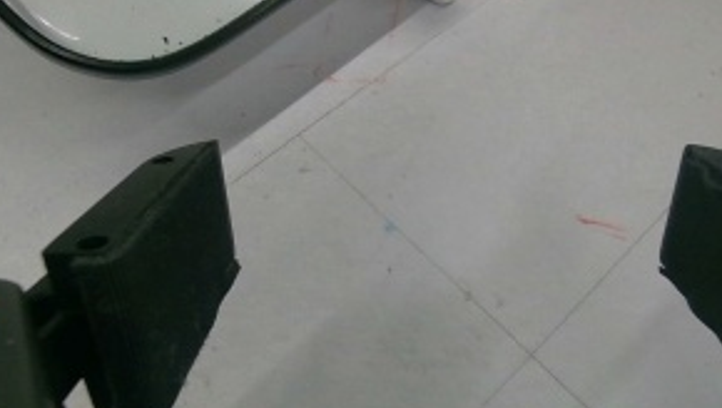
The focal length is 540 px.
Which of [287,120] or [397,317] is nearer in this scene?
[397,317]

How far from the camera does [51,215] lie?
0.535 ft

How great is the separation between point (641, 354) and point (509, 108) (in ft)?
0.266

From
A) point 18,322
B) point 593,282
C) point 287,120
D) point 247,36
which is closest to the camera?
point 18,322

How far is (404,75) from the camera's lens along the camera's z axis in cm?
17.5

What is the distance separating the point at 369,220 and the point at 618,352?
73 millimetres

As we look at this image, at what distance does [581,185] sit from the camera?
14.9cm

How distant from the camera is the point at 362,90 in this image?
6.83 inches

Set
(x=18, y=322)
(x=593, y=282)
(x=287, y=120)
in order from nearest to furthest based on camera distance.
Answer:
1. (x=18, y=322)
2. (x=593, y=282)
3. (x=287, y=120)

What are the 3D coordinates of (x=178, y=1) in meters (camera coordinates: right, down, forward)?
(-0.046, -0.052, 0.145)

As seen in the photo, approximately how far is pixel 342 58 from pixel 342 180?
0.157 feet

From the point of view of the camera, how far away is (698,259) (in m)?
0.084

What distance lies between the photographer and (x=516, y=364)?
0.415ft

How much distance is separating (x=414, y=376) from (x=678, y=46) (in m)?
0.139

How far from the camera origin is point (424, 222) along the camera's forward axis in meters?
0.148

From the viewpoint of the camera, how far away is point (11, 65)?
197mm

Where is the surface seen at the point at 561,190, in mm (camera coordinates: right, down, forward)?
(57, -4, 149)

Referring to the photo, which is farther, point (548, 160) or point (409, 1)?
point (409, 1)

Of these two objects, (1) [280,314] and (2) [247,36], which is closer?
(1) [280,314]

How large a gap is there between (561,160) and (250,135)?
0.094 metres

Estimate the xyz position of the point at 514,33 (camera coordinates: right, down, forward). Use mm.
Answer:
(52, -58, 180)

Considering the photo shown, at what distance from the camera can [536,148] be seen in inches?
6.16

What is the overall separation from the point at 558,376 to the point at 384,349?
0.043 metres
